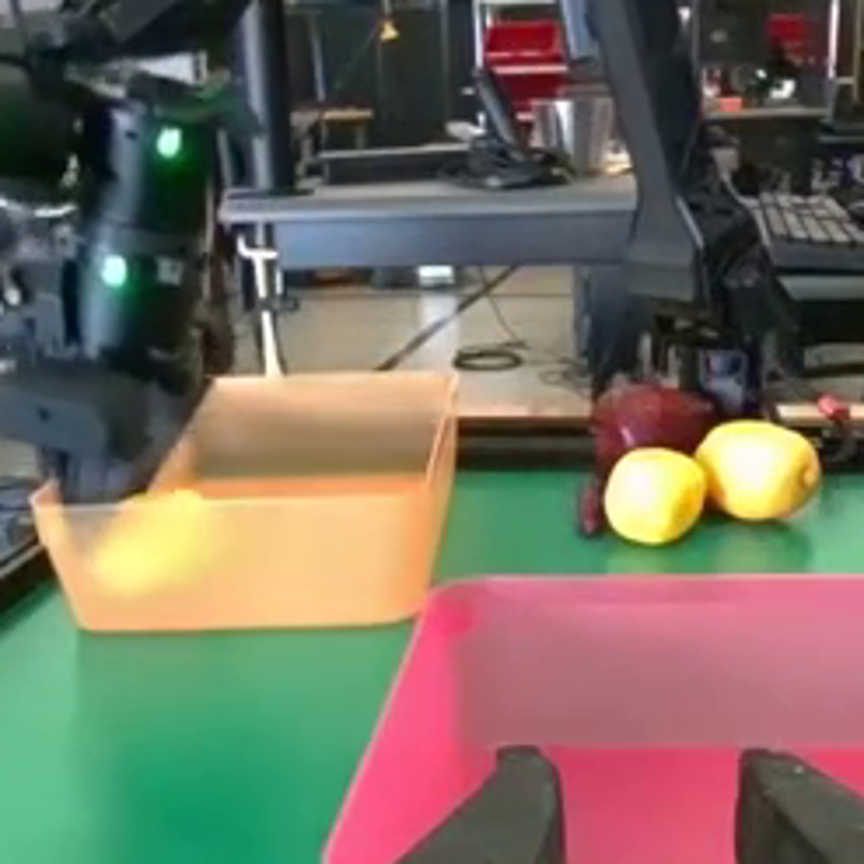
### Does the yellow lemon at (x=652, y=501) have a width smaller than 10 cm?
(a) Yes
(b) No
a

### Please say which way the yellow lemon at (x=652, y=501) must be moved horizontally for it to be centred in this photo.
(a) left
(b) right
a

